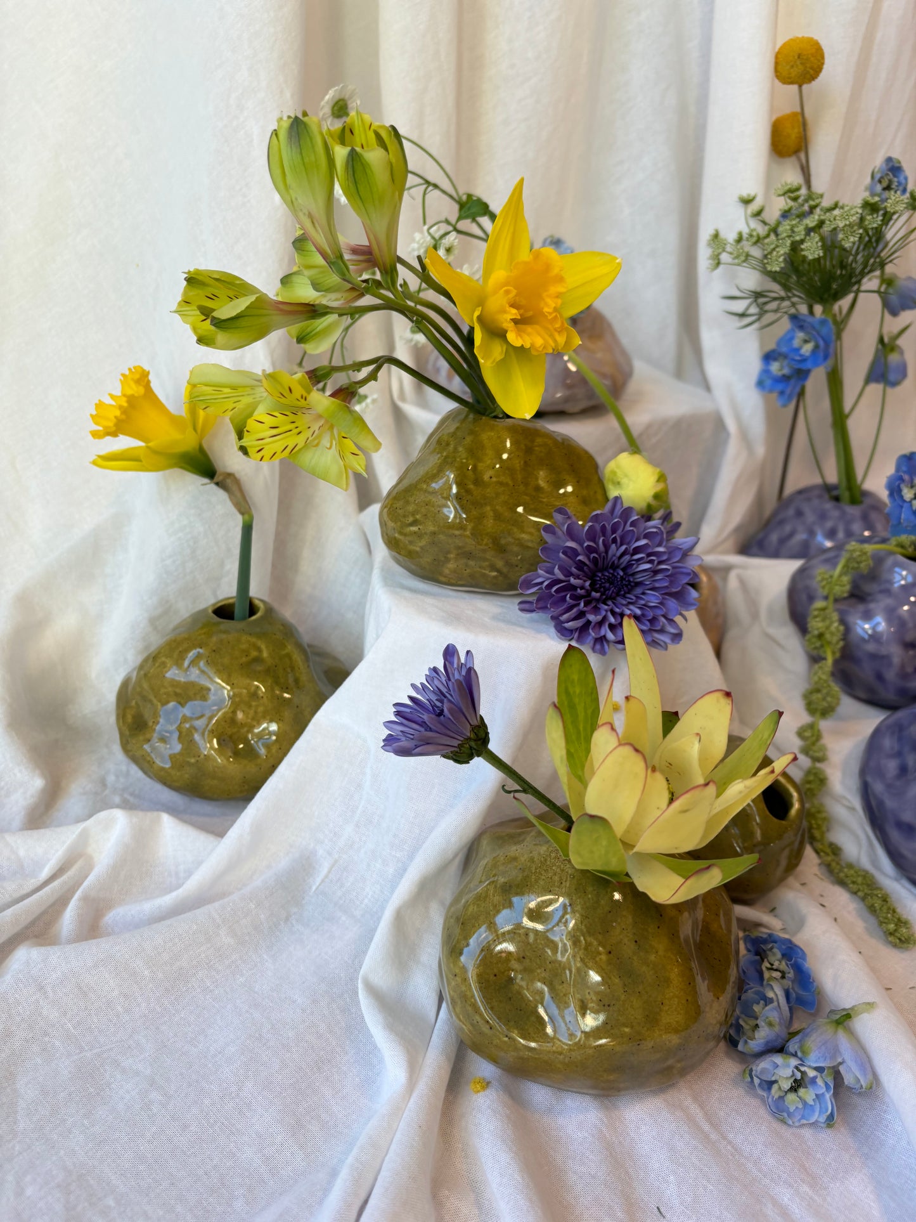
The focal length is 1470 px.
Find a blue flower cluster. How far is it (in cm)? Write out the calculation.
Pixel: (785, 1047)
Opposite edges: (751, 935), (830, 1121)
Size in pixels = √((830 − 751)² + (1121 − 935)²) = 202 px
Actual size ≈ 6.9 cm
Depth = focal length × actual size / size in pixels = 1470 × 6.9 / 202 = 50.2 cm
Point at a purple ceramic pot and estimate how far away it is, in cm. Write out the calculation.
Pixel: (816, 523)
Opposite edges: (744, 545), (884, 506)
Size in pixels = √((884 − 744)² + (545 − 506)²) = 145 px
Actual size ≈ 7.4 cm
Depth = focal length × actual size / size in pixels = 1470 × 7.4 / 145 = 75.0 cm
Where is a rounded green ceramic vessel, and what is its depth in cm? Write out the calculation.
Pixel: (582, 971)
Opposite edges: (447, 914), (726, 1027)
Size in pixels = √((726 − 447)² + (1027 − 914)²) = 301 px
Actual size ≈ 9.8 cm
Depth = focal length × actual size / size in pixels = 1470 × 9.8 / 301 = 47.9 cm
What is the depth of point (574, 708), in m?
0.486
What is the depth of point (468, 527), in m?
0.540
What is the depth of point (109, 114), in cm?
61.9
